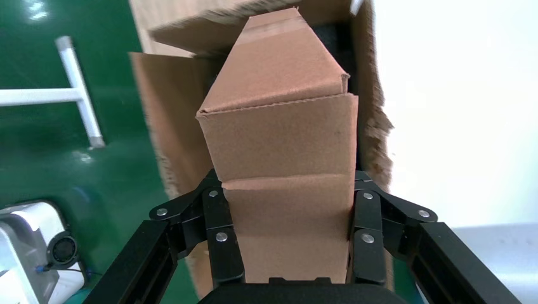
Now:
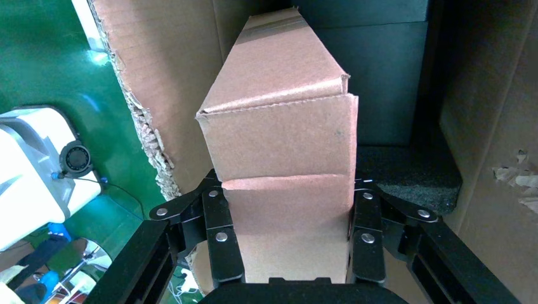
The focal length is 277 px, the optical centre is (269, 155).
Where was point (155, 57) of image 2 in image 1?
[169, 133]
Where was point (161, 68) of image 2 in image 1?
[172, 138]
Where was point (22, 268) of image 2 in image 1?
out of view
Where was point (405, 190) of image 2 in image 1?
hidden
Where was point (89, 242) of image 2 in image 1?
out of view
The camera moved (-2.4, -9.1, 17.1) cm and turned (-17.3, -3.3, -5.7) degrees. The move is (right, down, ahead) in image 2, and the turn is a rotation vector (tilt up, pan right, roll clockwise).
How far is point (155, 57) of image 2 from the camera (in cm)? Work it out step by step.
Match in image 1: (169, 133)
Lens distortion: small
Corrected for the turn = (169, 133) rotated by (17.3, 3.3, 5.7) degrees = (187, 35)
Disparity in x = 187 − 155 = 32 px
Pixels from centre = 187 − 269 = -82 px
Depth = (focal length × move right − pixels from centre × move ahead) / disparity = (277 × (-2.4) − (-82) × 17.1) / 32 = (-664.8 − (-1402.2)) / 32 = 737.4 / 32 = 23.0 cm
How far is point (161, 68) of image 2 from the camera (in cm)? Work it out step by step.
Match in image 1: (172, 138)
Lens distortion: small
Corrected for the turn = (172, 138) rotated by (17.3, 3.3, 5.7) degrees = (190, 41)
Disparity in x = 190 − 161 = 29 px
Pixels from centre = 190 − 269 = -79 px
Depth = (focal length × move right − pixels from centre × move ahead) / disparity = (277 × (-2.4) − (-79) × 17.1) / 29 = (-664.8 − (-1350.9)) / 29 = 686.1 / 29 = 23.7 cm
